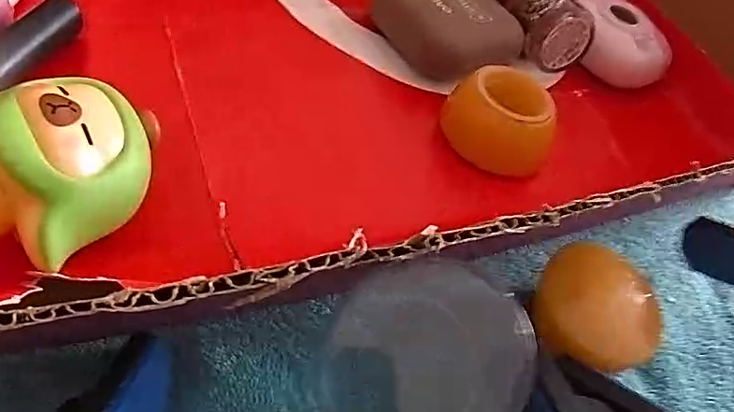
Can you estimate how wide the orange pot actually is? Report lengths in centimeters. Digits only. 3.6
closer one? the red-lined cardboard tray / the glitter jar red-lined cardboard tray
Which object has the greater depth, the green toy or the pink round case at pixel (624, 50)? pink round case
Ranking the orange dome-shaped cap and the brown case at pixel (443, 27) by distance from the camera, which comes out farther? brown case
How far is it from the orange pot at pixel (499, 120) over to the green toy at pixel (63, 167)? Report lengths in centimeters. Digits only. 11.7
